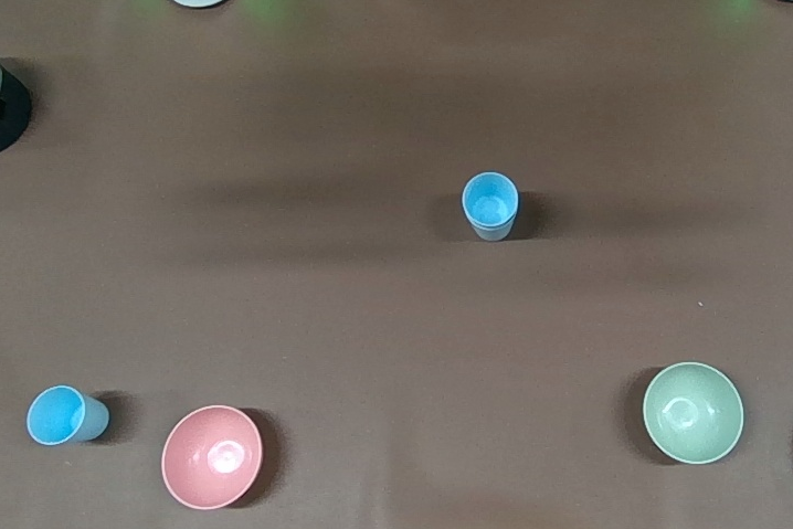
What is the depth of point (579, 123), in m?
1.185
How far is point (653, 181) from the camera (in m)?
1.148
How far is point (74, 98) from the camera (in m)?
1.220
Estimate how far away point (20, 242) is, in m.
1.134
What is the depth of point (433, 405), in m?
1.036
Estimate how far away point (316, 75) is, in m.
1.228
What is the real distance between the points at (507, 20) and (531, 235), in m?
0.387
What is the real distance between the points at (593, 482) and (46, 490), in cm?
75.6
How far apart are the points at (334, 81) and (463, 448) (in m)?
0.635
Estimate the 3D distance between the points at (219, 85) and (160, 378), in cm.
48.9
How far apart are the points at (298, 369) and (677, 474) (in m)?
0.554
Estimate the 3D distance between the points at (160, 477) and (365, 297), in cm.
36.2
